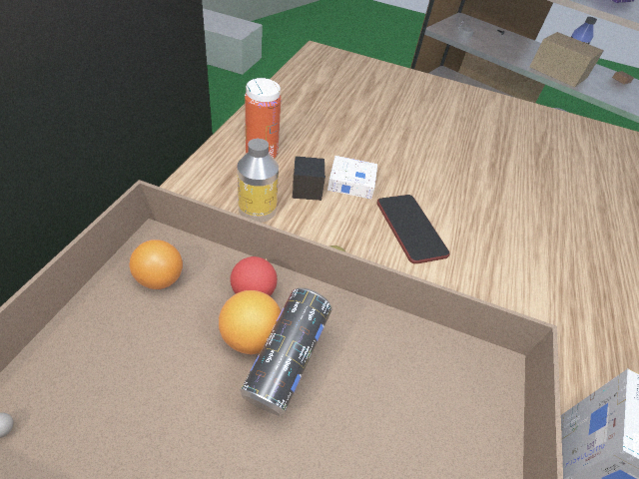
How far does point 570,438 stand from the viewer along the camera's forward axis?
17.63 inches

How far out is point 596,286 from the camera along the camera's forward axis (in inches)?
27.05

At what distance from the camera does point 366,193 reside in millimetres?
759

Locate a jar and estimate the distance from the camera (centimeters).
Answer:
(263, 113), 72.3 centimeters

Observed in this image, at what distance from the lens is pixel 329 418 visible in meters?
0.493

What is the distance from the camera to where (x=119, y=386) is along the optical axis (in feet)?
1.606

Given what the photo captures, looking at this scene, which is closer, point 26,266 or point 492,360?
point 492,360

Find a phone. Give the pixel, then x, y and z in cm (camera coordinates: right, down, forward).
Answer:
(412, 229), at (15.7, -1.8, 71.6)

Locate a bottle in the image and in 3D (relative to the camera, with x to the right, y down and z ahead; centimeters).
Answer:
(258,182), at (-9.1, -8.5, 63.3)

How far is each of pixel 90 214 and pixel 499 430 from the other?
1038 mm

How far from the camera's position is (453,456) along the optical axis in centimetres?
48.1

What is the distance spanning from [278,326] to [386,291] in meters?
0.185

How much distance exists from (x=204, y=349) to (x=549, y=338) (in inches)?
16.89

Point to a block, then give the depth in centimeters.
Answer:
(309,178), 71.2 centimeters

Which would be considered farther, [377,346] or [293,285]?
[293,285]

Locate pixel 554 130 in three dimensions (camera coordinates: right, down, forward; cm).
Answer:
(56.1, -26.1, 101.5)

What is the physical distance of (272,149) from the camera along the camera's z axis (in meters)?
0.785

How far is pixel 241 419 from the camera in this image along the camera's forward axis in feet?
1.577

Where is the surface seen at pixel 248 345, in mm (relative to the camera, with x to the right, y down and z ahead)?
(-82, 123, 492)

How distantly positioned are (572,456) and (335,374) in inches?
10.22

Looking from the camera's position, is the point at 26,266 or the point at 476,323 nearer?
the point at 476,323
